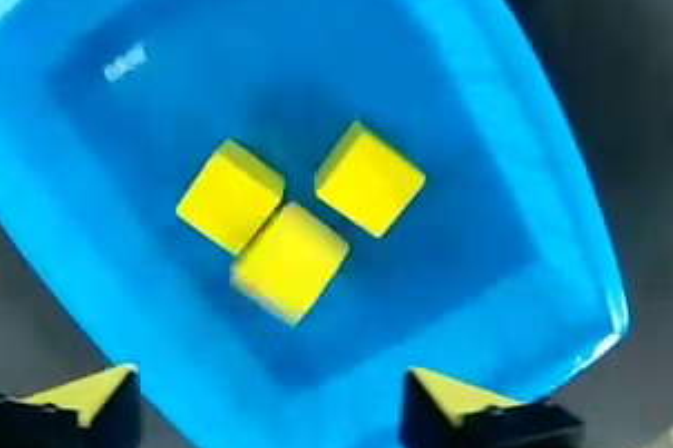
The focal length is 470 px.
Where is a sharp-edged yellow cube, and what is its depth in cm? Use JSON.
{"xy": [295, 257], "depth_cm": 17.4}
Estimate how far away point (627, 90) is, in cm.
17.6
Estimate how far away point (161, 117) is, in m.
0.197
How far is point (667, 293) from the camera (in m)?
0.204
